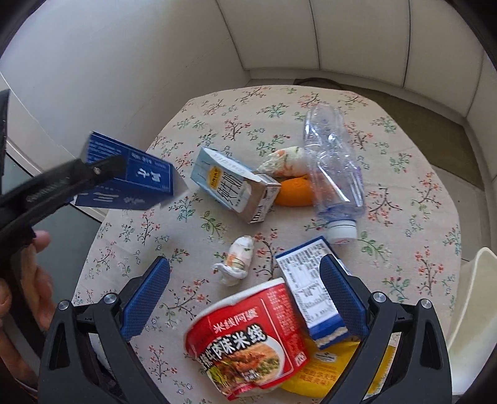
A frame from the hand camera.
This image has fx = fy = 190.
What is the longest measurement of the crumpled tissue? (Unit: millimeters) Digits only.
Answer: 57
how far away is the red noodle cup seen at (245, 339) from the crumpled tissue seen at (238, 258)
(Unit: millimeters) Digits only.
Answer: 83
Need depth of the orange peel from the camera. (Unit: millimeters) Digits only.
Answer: 215
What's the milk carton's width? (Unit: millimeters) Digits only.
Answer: 53
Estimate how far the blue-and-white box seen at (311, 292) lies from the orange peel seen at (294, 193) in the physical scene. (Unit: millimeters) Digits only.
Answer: 113
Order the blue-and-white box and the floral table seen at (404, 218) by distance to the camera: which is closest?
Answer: blue-and-white box
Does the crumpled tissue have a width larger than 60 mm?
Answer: no
